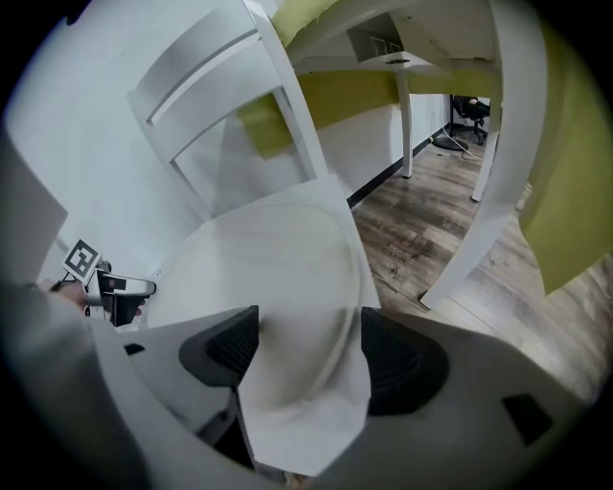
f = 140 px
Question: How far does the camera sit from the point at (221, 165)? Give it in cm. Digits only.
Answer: 40.5

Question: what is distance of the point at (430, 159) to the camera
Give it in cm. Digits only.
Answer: 95.2

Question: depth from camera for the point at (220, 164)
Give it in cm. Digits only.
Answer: 40.2

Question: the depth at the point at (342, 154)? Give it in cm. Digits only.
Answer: 66.4

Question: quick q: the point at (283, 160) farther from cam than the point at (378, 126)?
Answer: No.

